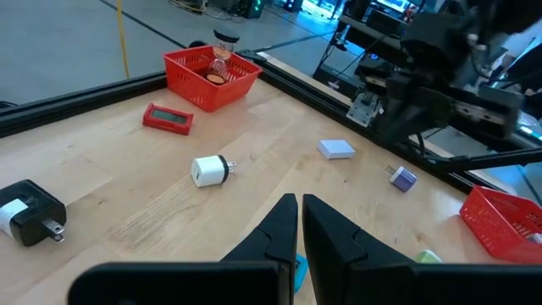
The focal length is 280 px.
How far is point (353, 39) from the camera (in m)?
0.95
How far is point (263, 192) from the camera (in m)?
0.35
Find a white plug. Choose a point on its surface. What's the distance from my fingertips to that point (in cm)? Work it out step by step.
Where the fingertips would meet: at (298, 203), depth: about 11.0 cm
White plug: at (212, 168), depth: about 31.0 cm
Forward = object depth - fingertip depth = 31.0 - 11.0 = 20.0 cm
Right of the fingertips: about -7.9 cm
Down from the fingertips: about -0.5 cm
Distance = sqrt(forward^2 + right^2 + down^2) = sqrt(20.0^2 + (-7.9)^2 + (-0.5)^2) = 21.5 cm
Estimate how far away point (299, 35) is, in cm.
453.3
